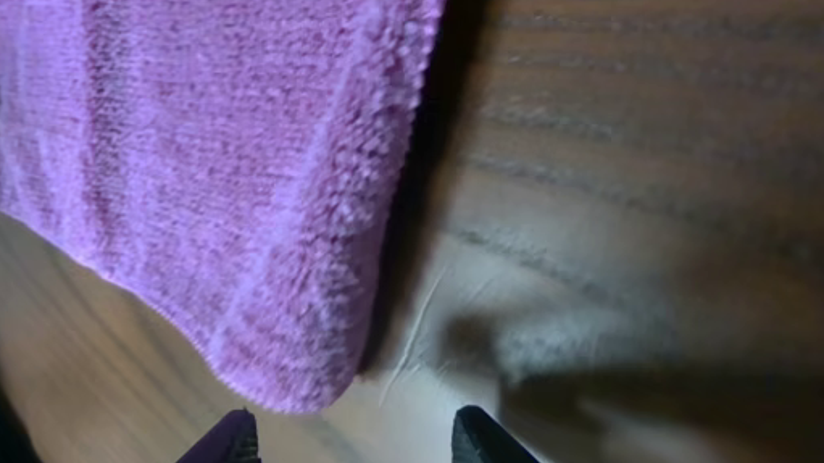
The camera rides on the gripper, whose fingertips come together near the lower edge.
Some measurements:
the purple cloth at x=200, y=92 left-right relation to gripper ... left
the purple cloth at x=200, y=92 offset from the gripper tips along pointing direction (cm) ... 7.5
the purple cloth at x=200, y=92 height off gripper centerline, wrist view (cm) ... up by 5.3
